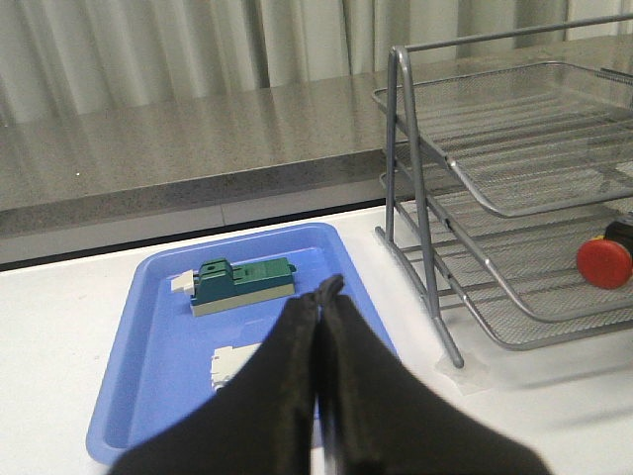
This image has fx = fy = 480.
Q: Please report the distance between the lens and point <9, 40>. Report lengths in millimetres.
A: 1100 millimetres
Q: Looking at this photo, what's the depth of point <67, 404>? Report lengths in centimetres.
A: 46.3 centimetres
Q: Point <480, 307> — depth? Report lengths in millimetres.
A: 501 millimetres
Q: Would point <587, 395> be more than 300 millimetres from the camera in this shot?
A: yes
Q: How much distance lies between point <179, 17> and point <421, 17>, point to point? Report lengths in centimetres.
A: 58.1 centimetres
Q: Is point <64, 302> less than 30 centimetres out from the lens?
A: no
